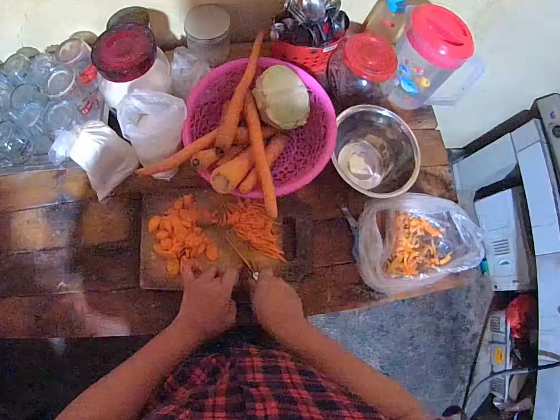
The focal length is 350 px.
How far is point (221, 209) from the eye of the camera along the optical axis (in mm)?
611

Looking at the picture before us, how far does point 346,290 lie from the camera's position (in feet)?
2.043

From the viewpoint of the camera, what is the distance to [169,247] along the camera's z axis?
56.9 cm

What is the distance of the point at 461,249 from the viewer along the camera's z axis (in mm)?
667

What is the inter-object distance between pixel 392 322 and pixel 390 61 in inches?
47.09

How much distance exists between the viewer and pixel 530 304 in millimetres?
1302

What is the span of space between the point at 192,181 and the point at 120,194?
0.140m

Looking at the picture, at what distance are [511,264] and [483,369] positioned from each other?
0.579m

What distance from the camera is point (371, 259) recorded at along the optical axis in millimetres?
585

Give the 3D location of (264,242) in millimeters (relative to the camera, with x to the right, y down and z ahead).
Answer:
(-26, 56, 597)

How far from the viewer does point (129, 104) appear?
0.457m

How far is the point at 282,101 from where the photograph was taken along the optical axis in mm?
571

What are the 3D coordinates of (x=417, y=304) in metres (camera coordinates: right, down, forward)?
(0.652, 0.430, 1.511)

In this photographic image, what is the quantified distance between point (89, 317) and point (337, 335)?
1.090m

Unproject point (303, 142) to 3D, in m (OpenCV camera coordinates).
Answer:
(0.046, -0.130, 0.672)

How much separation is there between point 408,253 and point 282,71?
0.412m

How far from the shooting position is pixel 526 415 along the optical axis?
1.138 metres
